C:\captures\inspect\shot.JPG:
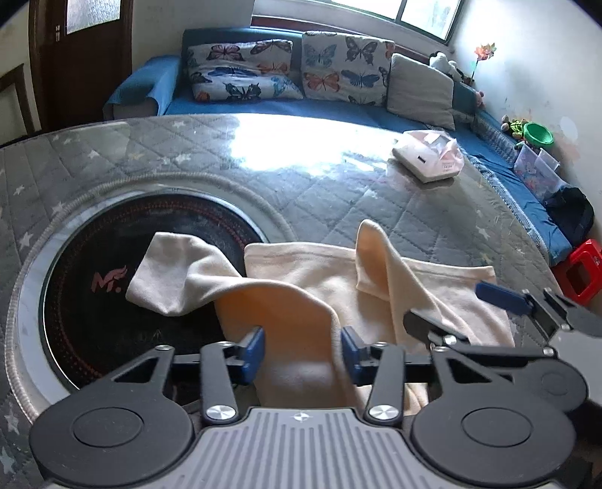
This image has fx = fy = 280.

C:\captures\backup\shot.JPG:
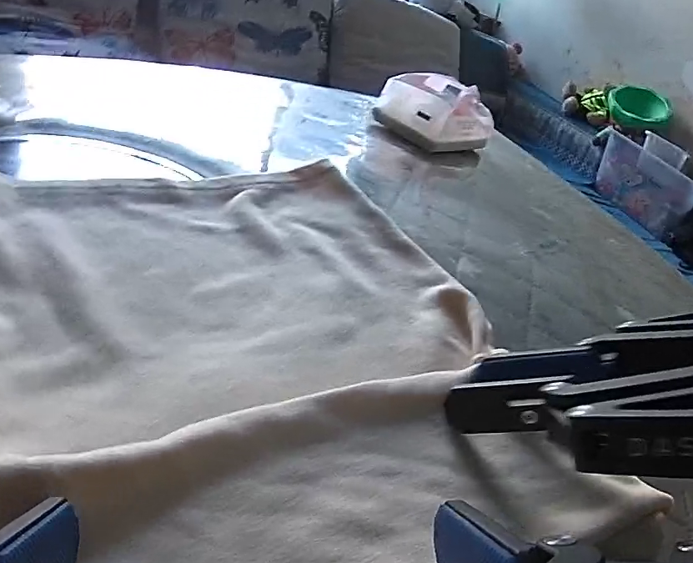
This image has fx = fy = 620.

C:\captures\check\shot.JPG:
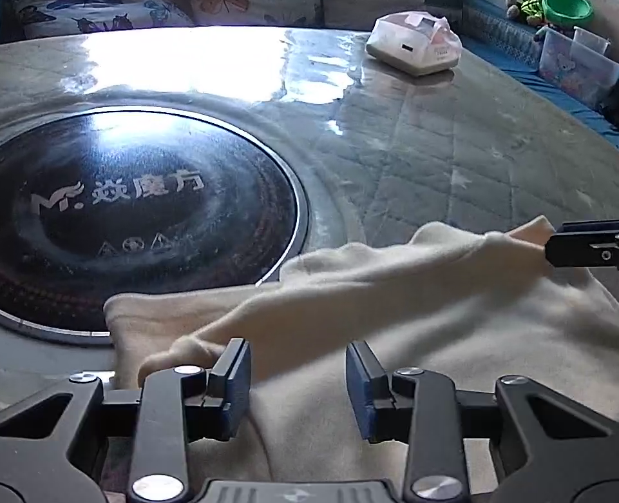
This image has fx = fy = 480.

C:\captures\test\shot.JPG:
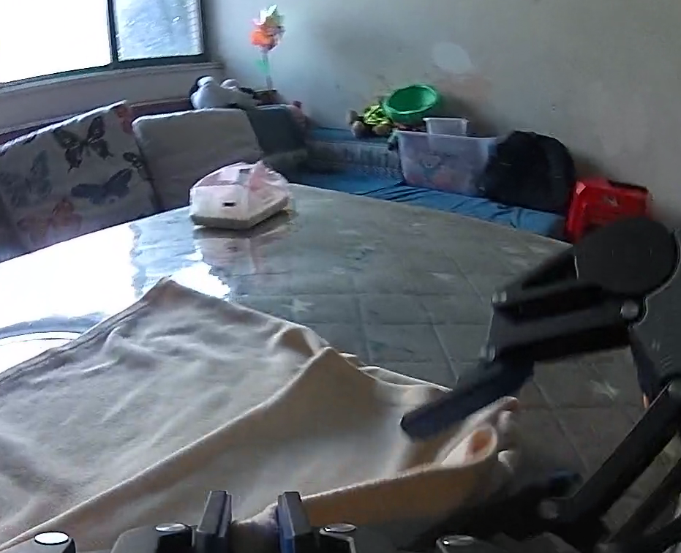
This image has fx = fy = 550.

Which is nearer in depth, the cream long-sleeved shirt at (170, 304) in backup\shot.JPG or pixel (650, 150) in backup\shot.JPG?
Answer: the cream long-sleeved shirt at (170, 304) in backup\shot.JPG
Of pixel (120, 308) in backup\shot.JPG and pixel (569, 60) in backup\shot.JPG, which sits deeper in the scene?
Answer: pixel (569, 60) in backup\shot.JPG
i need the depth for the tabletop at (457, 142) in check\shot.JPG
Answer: 42.5 cm
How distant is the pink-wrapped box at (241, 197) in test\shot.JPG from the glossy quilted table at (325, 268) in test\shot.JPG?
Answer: 18.7 cm
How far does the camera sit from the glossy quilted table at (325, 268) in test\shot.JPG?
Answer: 51.5 cm
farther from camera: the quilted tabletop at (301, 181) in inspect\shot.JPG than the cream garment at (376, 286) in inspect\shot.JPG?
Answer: yes
